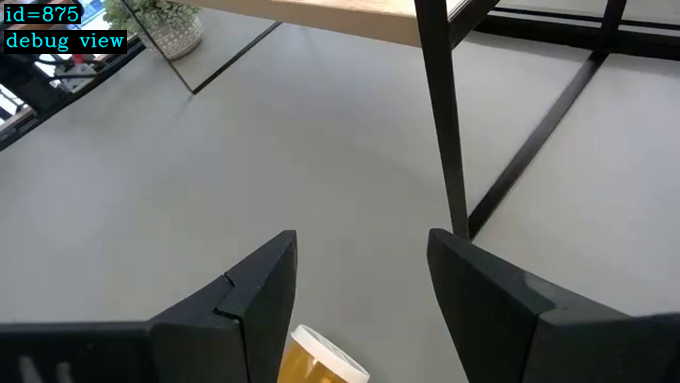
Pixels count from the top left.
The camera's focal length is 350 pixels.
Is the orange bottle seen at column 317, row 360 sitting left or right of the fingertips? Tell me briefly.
It's left for the orange bottle seen at column 317, row 360.

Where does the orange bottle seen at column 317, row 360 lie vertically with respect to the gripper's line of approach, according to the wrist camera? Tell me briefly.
Estimate: 8.3 centimetres down.

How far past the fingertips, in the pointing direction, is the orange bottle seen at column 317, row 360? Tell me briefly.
That'd be 3.5 centimetres.

